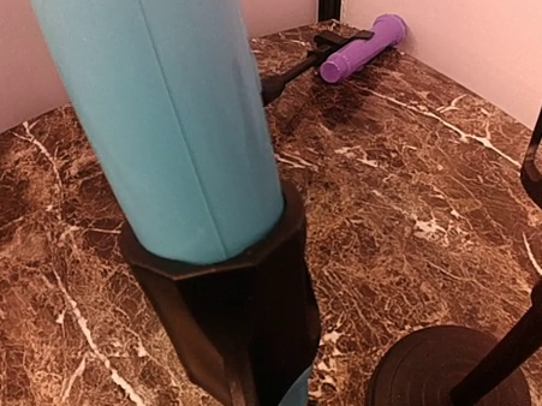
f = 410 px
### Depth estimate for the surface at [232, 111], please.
~6.9 centimeters

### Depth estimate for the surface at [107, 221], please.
~33.4 centimeters

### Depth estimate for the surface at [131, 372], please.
~24.1 centimeters

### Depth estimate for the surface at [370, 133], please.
~41.7 centimeters

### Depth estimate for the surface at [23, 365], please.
~23.8 centimeters

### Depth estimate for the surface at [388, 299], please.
~28.1 centimeters

